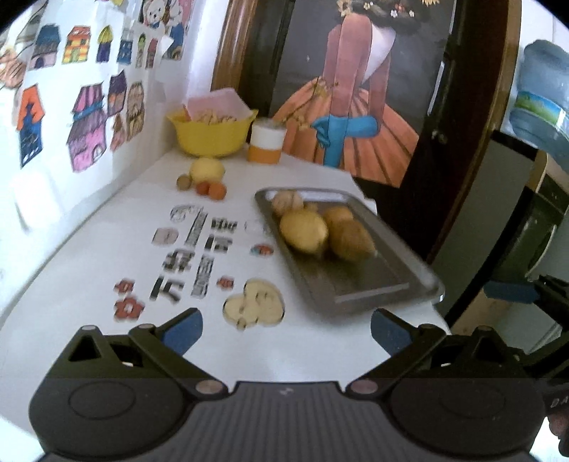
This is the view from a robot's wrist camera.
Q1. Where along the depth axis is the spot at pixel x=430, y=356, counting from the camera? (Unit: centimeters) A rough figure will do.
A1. 7 centimetres

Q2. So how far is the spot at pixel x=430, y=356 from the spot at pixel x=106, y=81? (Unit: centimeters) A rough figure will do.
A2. 40 centimetres

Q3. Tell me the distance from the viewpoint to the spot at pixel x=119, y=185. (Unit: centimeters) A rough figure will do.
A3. 37 centimetres

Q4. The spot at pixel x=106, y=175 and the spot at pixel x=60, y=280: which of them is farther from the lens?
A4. the spot at pixel x=106, y=175

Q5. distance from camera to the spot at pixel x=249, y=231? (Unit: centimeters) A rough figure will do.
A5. 36 centimetres

